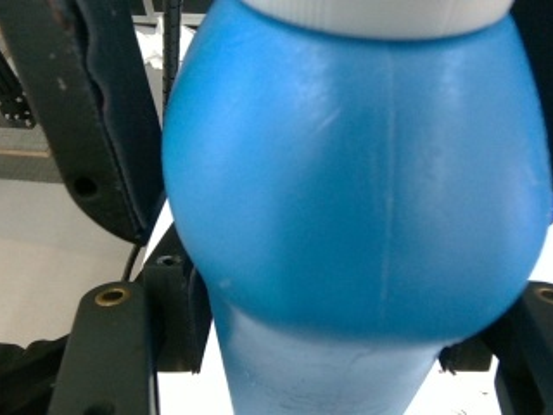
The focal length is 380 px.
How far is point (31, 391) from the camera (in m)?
0.38
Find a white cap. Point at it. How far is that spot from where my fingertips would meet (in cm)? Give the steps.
Where the fingertips would meet: at (305, 229), depth ≈ 11.2 cm
White cap: at (377, 19), depth ≈ 4.2 cm
Ahead = object depth − fingertip depth = 4.2 − 11.2 = -7.0 cm
Right of the fingertips ≈ 0.3 cm
Down from the fingertips ≈ -2.7 cm
Distance = √(ahead² + right² + down²) = √((-7.0)² + 0.3² + (-2.7)²) = 7.5 cm
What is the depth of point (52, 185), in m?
1.29
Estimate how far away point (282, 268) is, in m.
0.05
